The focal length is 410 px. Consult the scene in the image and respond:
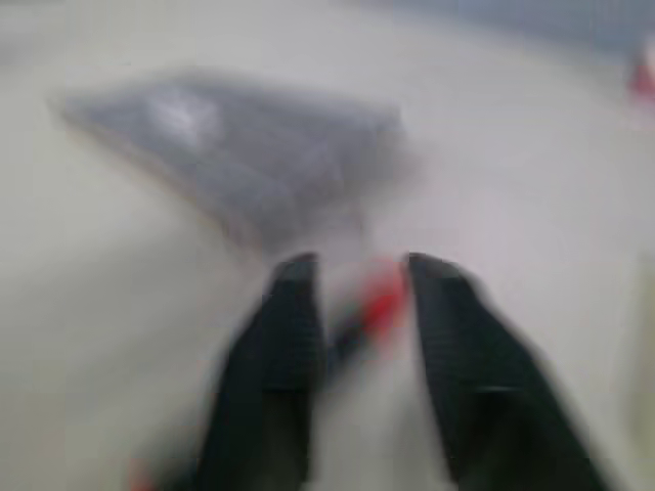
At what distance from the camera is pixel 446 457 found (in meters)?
0.073

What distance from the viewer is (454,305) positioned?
0.236 feet

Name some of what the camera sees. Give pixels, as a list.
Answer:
- pouch (235, 142)
- marker (384, 302)

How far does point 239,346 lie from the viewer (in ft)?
0.226
